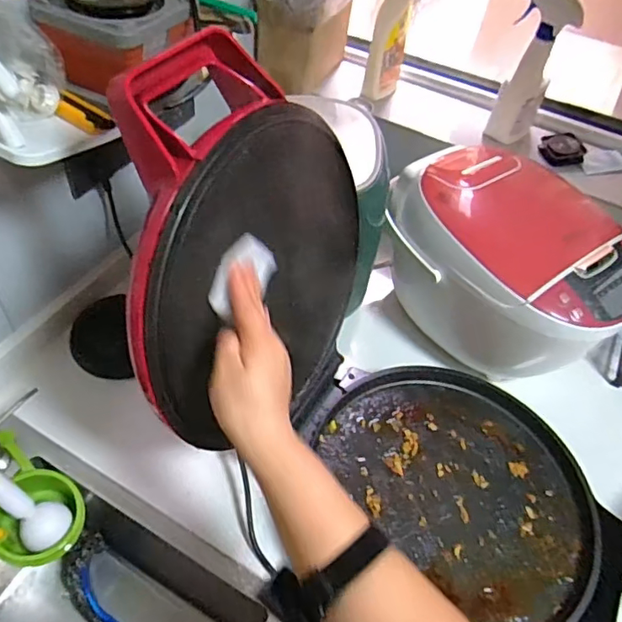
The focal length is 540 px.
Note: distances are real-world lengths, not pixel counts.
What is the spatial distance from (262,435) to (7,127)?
345mm

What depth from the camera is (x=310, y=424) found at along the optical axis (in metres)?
0.647

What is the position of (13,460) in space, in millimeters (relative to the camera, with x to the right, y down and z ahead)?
(-371, 187, 652)

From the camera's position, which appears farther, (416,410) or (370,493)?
(416,410)

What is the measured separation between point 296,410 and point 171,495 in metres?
0.202

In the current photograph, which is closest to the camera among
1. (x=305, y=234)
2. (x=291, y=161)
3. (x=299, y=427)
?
(x=291, y=161)

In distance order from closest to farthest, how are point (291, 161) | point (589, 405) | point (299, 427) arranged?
point (291, 161)
point (299, 427)
point (589, 405)

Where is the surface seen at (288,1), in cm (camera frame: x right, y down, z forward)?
(-3.7, -48.9, 85.8)

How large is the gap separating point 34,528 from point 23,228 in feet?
1.190

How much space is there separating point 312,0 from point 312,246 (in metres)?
0.533

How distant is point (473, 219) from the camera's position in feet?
2.918

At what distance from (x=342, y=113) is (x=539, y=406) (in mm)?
536

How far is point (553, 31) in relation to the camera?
0.817m

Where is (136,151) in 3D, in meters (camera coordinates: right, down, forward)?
(-0.132, -0.120, 0.403)

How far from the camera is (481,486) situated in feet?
2.152

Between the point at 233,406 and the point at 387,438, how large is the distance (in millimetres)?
337

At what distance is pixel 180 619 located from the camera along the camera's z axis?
0.914 m

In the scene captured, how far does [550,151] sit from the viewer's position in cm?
92.7

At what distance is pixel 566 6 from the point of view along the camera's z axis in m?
0.798

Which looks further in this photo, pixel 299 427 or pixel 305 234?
pixel 299 427

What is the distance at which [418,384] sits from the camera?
0.735 m

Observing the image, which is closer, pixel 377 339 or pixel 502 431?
pixel 502 431

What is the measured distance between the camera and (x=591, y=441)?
32.17 inches
